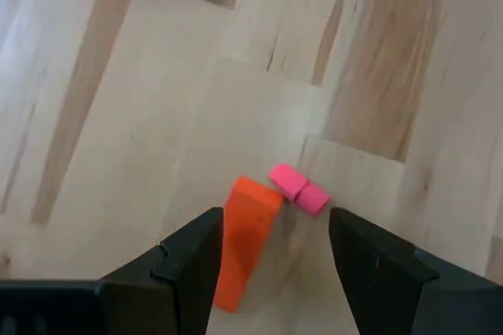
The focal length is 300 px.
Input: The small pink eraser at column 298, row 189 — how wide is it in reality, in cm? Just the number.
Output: 1.4
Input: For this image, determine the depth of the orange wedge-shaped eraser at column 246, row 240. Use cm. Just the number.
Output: 11.6
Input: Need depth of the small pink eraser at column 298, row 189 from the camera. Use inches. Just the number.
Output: 4.6
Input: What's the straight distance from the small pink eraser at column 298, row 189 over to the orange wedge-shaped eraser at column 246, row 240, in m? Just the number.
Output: 0.028
